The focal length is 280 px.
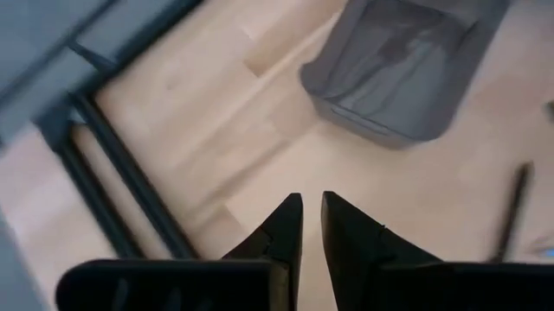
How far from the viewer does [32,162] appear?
0.393 meters

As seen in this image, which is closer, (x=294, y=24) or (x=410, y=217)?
(x=410, y=217)

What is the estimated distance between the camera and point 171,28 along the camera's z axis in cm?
39.7

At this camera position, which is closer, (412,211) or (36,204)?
(412,211)

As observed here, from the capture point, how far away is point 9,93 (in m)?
1.606

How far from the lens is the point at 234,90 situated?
363 millimetres

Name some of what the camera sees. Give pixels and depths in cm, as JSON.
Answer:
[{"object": "grey tray", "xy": [398, 69], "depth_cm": 32.9}]

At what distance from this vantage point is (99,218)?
13.50 inches

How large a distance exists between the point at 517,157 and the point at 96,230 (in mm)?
497

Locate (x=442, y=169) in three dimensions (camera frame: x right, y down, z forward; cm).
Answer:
(17.6, 1.3, 30.1)

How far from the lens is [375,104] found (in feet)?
1.072

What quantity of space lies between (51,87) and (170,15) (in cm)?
163.9

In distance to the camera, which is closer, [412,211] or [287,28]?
[412,211]

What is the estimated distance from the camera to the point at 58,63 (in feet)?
5.196

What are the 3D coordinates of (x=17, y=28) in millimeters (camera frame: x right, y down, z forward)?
(-1591, -785, 1689)

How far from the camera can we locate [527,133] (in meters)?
0.292

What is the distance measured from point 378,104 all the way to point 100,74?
1.217 ft

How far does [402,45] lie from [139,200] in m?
0.370
